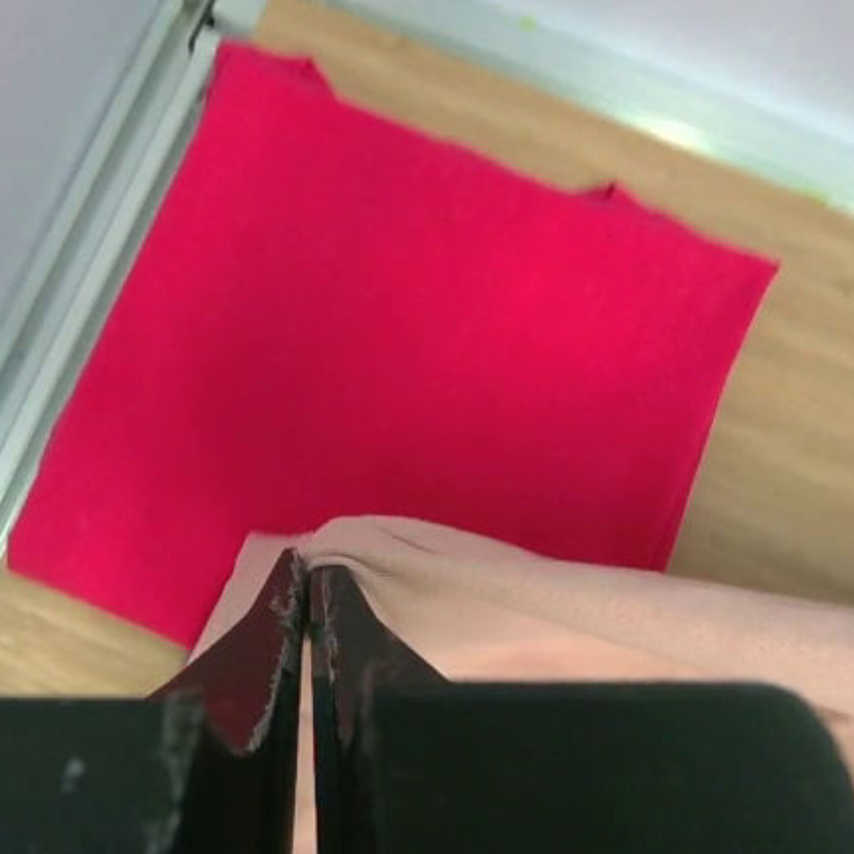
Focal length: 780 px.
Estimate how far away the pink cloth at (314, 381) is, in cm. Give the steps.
Actual span ≈ 23.5 cm
Edges: (119, 302), (677, 530)
Span in the image = sqrt((677 - 119)^2 + (530 - 302)^2) = 603 px
Depth = focal length * actual span / span in the image = 780 * 23.5 / 603 = 30.4 cm
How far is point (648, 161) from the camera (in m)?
0.335
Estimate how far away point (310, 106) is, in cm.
32.7
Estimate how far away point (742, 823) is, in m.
0.031
